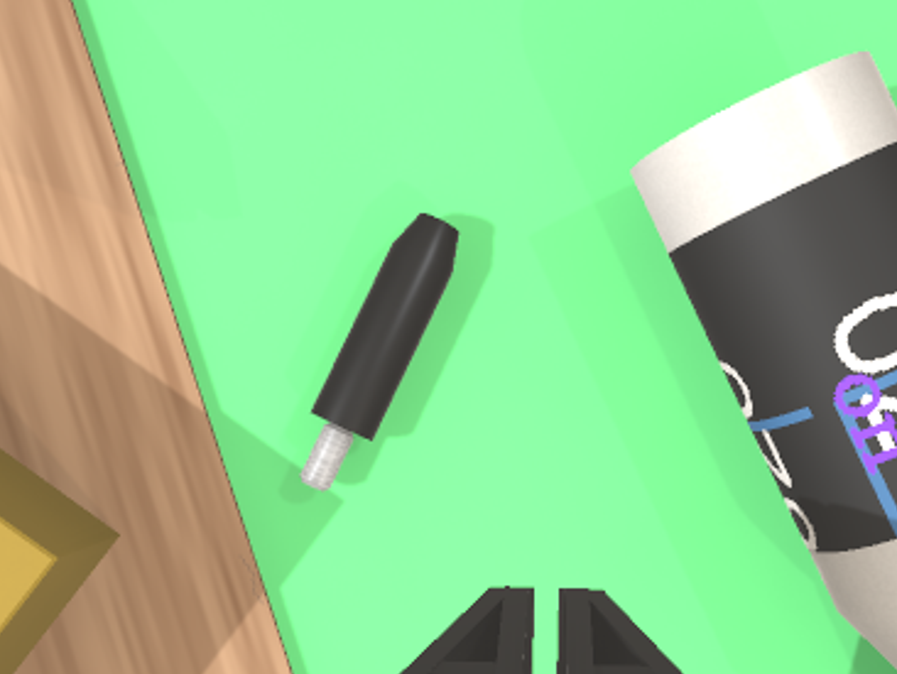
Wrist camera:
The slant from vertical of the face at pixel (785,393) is 32 degrees.
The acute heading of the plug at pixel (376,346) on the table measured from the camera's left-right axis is 65 degrees.
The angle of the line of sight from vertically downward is 5 degrees.
